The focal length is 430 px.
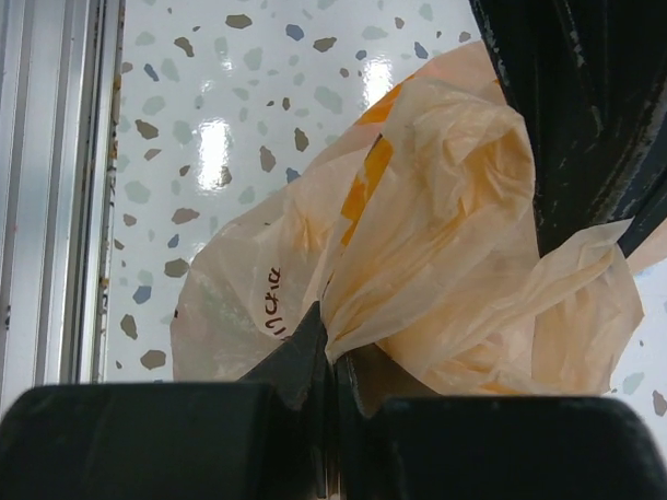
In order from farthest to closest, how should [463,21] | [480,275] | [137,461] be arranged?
[463,21], [480,275], [137,461]

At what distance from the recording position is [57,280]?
32.2cm

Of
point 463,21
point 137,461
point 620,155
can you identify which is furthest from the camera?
point 463,21

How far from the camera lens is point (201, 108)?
1.116ft

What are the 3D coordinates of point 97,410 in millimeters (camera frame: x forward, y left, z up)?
(32, 18, -12)

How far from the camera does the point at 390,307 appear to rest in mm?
94

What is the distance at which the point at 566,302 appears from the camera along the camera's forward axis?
109 millimetres

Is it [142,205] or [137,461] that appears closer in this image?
[137,461]

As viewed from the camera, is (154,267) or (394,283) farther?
(154,267)

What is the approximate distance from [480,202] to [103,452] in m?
0.073

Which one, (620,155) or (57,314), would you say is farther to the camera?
(57,314)

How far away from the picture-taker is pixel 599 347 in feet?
0.341

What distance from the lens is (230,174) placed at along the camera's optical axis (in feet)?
1.106

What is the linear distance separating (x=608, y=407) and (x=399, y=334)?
0.070 meters

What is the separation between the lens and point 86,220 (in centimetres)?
33.0

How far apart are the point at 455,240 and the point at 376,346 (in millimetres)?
33

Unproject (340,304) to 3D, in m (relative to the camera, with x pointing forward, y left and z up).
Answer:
(0.102, -0.002, -0.013)

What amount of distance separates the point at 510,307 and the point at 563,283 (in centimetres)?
1.3

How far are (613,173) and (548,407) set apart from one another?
70mm

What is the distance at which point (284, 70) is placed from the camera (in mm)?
347

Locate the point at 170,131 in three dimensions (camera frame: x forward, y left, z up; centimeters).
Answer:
(33.7, 12.8, 9.2)

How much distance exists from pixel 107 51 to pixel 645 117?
1.234 feet

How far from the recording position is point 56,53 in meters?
0.335
